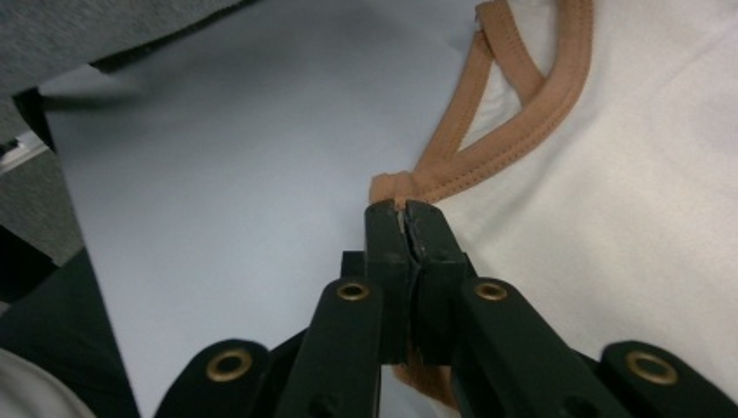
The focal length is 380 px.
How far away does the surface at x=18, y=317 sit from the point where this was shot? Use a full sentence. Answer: From the lens, the surface at x=18, y=317 is about 26.4 cm away.
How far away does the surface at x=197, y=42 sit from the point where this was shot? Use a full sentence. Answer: From the lens, the surface at x=197, y=42 is about 19.0 cm away.
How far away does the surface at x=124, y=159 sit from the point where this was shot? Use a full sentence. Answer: From the lens, the surface at x=124, y=159 is about 16.4 cm away.
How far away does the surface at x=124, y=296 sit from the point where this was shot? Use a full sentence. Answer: From the lens, the surface at x=124, y=296 is about 13.6 cm away.
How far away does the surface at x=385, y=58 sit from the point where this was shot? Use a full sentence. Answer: From the lens, the surface at x=385, y=58 is about 16.7 cm away.
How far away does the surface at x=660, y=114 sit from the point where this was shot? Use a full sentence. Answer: From the lens, the surface at x=660, y=114 is about 13.5 cm away.
